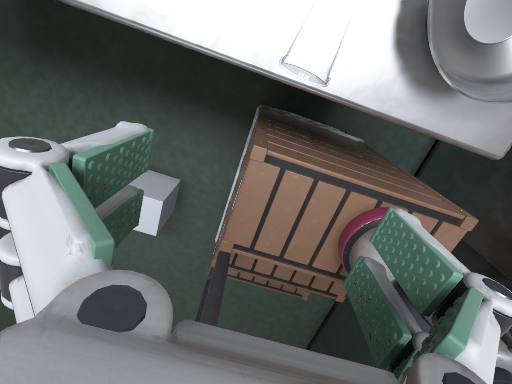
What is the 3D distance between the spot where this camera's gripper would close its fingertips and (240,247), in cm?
49.6

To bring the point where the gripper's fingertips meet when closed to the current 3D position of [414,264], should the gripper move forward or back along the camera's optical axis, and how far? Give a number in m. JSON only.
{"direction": "back", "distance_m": 0.029}

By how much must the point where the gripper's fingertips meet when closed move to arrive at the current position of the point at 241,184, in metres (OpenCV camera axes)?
(-0.032, -0.027, 0.411)

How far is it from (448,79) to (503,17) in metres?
0.12

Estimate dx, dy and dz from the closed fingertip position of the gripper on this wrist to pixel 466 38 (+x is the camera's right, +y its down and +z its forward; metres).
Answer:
(0.286, -0.221, 0.230)

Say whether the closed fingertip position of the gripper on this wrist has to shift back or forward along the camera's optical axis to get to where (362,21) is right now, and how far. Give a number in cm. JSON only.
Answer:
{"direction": "forward", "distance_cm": 23.3}

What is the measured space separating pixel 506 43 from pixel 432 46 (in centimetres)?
13.7

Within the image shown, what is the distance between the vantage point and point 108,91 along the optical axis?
4.219 feet

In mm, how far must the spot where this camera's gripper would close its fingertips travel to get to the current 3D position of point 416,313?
359

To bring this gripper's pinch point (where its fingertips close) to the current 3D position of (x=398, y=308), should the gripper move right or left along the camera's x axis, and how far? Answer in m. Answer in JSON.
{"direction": "right", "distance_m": 0.056}

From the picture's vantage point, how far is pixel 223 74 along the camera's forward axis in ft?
4.06

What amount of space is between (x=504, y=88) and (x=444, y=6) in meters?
0.14

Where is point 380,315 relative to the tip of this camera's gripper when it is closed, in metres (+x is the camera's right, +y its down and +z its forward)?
(0.049, 0.039, -0.021)

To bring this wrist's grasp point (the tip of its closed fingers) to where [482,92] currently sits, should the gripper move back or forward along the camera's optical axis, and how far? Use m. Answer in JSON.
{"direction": "forward", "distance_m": 0.227}

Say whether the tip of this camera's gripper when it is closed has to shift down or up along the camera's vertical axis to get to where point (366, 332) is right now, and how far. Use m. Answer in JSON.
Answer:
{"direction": "down", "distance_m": 0.050}

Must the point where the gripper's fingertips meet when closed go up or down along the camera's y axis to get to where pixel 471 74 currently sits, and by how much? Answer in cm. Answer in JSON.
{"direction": "up", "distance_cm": 17.6}

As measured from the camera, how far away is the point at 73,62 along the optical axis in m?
1.24

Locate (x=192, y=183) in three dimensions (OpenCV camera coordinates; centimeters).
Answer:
(-35.6, -4.8, 147.1)

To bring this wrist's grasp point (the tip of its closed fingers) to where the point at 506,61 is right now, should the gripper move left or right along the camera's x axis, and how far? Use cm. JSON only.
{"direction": "right", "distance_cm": 34.5}

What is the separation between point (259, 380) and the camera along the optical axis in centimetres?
3.2
